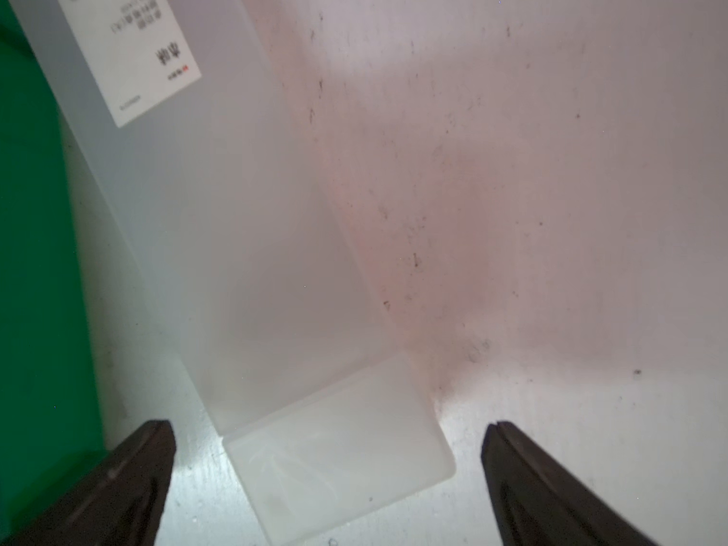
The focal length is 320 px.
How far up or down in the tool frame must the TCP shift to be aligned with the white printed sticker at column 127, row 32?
up: 10.3 centimetres
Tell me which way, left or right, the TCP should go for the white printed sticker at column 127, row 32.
left
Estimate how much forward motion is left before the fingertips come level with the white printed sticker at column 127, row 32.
6.5 centimetres
